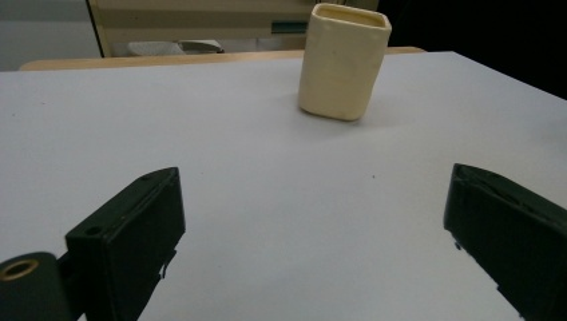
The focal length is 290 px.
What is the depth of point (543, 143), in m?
0.365
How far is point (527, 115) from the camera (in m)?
0.427
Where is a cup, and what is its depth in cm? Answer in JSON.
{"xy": [349, 31], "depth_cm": 28.2}
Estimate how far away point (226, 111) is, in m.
0.338
